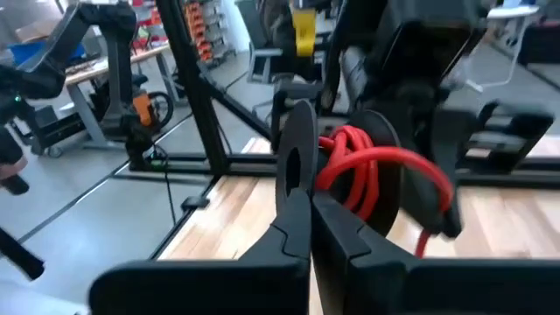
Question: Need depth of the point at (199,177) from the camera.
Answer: 0.679 m

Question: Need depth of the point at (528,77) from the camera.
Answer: 2.795 m

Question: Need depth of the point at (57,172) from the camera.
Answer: 2.705 m

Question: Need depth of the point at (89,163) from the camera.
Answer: 2.786 m

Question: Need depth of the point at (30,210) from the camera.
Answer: 2.205 m

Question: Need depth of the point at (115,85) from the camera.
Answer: 0.640 m

